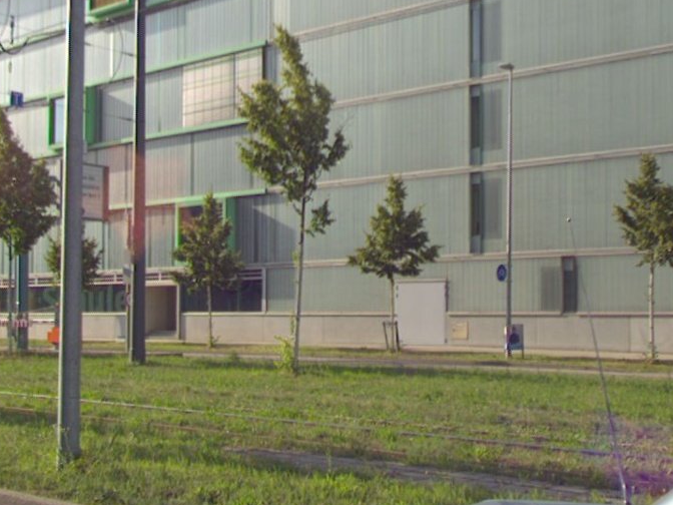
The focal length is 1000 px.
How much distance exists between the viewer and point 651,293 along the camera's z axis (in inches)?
1492

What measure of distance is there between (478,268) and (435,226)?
271 cm

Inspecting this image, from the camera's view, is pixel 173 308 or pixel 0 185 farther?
pixel 173 308

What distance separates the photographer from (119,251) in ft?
183

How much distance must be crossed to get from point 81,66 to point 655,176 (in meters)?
27.2

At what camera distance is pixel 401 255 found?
38270 millimetres

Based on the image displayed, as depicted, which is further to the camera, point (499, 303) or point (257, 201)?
point (257, 201)

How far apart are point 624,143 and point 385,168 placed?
10.9 meters

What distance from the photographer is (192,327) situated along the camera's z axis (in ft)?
171

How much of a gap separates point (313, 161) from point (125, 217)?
38.2m

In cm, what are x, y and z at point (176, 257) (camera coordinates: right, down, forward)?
(-709, 21, 4382)

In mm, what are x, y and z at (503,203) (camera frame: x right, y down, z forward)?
(6782, -1926, 41721)

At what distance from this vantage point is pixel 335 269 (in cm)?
4657

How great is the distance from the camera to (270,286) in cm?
4898

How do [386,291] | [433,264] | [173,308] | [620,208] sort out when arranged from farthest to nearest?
[173,308]
[386,291]
[433,264]
[620,208]

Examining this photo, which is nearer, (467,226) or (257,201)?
(467,226)

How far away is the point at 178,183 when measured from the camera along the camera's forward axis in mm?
53123

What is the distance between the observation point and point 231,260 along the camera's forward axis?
43137 mm

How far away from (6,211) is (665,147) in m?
24.1

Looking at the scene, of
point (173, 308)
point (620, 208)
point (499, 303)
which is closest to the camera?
point (620, 208)

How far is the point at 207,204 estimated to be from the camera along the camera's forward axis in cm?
4418

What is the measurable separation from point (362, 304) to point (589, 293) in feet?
35.0

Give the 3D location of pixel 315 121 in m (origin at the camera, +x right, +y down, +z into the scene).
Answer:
(-0.42, -2.48, 19.72)
